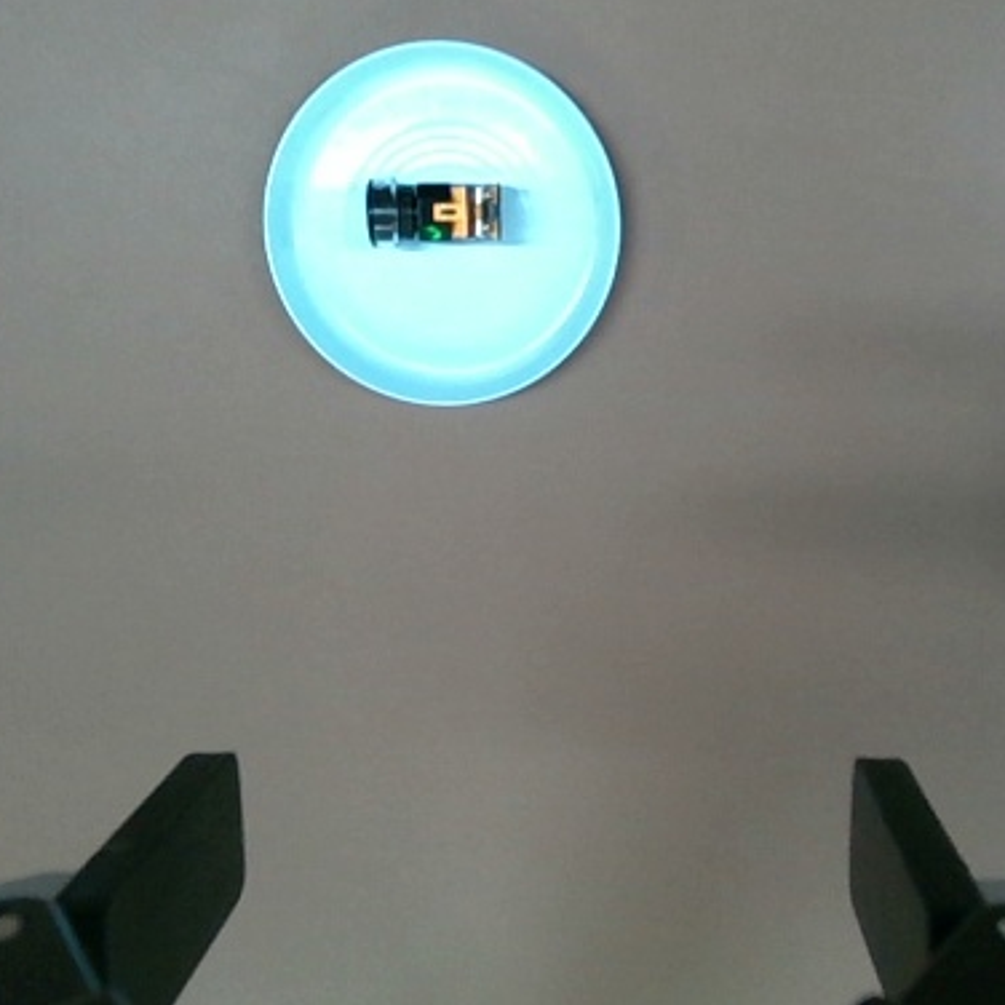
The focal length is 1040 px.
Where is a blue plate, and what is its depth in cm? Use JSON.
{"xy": [439, 324], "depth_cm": 55.7}
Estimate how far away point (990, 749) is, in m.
0.599
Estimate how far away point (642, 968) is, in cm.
63.3
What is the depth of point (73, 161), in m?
0.551
